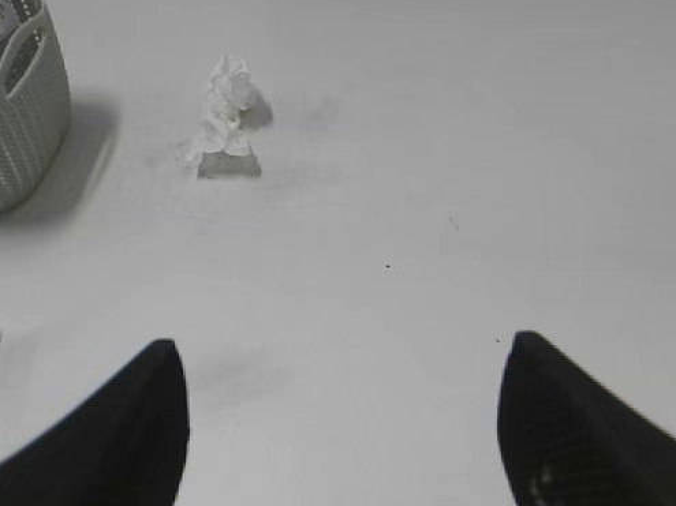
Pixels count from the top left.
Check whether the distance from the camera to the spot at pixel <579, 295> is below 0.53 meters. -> yes
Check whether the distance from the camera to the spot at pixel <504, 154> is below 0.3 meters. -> no
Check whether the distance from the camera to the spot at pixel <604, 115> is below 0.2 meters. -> no
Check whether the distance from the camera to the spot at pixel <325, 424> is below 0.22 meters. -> no
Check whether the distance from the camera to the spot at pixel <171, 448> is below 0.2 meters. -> yes
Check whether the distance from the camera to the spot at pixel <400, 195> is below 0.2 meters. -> no
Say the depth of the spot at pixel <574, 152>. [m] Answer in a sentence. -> The spot at pixel <574, 152> sits 0.452 meters from the camera.
